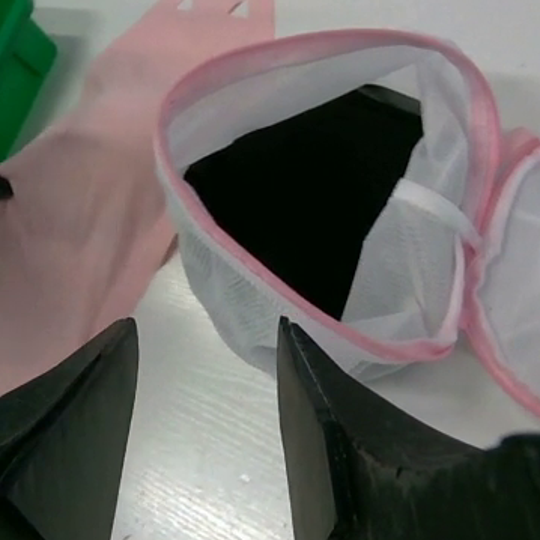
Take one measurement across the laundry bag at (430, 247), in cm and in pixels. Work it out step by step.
Real span: about 14.3 cm
Opposite edges: (409, 363), (467, 57)
Span in pixels = sqrt((467 - 409)^2 + (363 - 57)^2) = 311 px
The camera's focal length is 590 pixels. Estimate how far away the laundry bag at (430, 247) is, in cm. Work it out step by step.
Depth = focal length * real span / span in pixels = 590 * 14.3 / 311 = 27.1 cm
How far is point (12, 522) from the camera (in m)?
0.067
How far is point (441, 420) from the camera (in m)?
0.303
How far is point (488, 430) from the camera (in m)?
0.292
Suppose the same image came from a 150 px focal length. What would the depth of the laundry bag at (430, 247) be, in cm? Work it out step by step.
Depth = focal length * real span / span in pixels = 150 * 14.3 / 311 = 6.9 cm
